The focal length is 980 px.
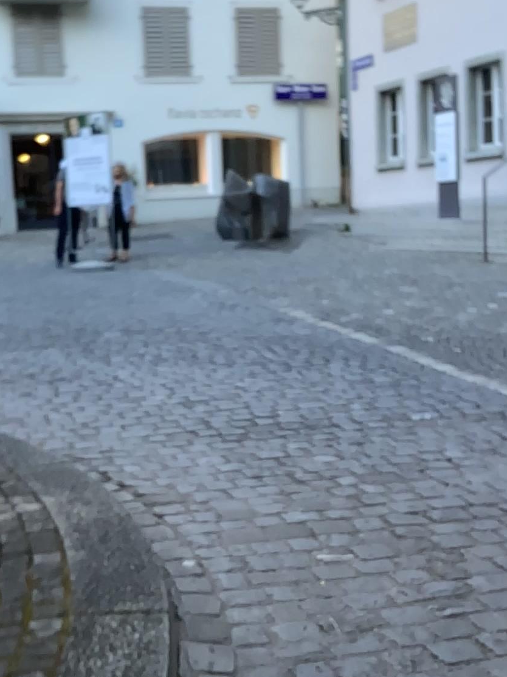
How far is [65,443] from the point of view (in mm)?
4664

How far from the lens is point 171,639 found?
2608mm

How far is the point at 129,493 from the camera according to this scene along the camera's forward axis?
13.0ft

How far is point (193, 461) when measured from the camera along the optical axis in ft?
14.6

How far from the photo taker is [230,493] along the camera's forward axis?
4034 millimetres

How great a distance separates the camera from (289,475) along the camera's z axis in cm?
428

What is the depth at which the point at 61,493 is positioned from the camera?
383 cm

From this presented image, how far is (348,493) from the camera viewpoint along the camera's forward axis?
4.05 meters
